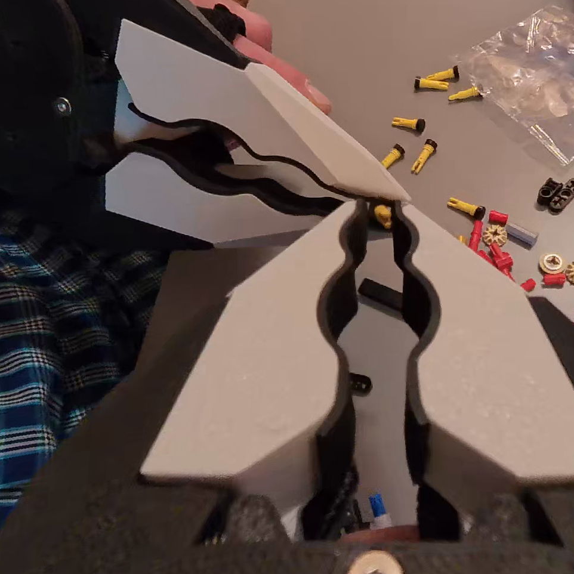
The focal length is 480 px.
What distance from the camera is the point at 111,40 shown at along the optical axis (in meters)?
0.157

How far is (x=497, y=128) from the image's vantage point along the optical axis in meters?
0.269

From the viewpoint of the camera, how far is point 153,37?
15.1 centimetres

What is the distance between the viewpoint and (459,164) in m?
0.268

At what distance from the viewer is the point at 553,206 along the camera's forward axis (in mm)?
231

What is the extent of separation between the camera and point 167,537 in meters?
0.063

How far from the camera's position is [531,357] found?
0.248 ft

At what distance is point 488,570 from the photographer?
0.050 m

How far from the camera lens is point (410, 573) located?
5.2cm
